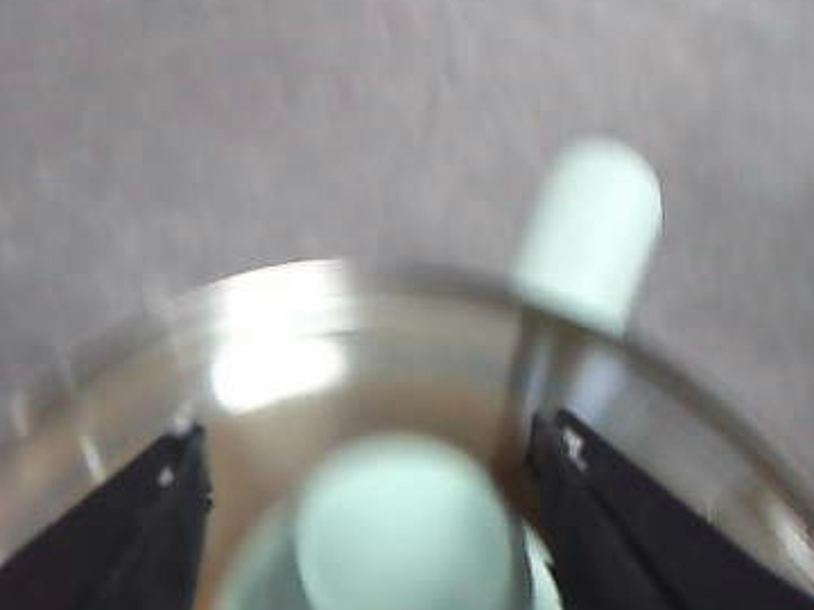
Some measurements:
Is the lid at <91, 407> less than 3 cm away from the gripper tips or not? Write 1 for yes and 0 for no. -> 0
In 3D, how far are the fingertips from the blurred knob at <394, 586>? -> 0.6 in
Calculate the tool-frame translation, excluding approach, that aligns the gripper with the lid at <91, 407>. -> left by 2.1 in; down by 1.1 in
